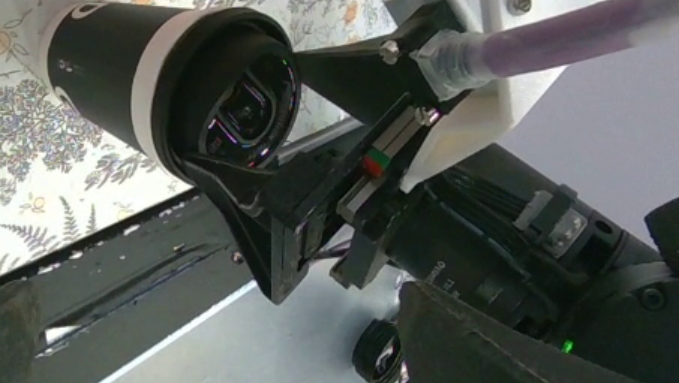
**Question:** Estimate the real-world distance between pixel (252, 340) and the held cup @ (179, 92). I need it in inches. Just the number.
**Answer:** 16.6

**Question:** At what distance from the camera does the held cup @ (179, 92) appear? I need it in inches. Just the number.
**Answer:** 11.2

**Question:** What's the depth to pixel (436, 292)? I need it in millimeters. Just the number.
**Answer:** 135

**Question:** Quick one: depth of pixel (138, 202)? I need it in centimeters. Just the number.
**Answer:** 45.2

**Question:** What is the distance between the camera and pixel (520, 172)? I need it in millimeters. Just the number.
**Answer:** 230

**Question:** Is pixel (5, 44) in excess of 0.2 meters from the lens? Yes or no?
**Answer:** yes

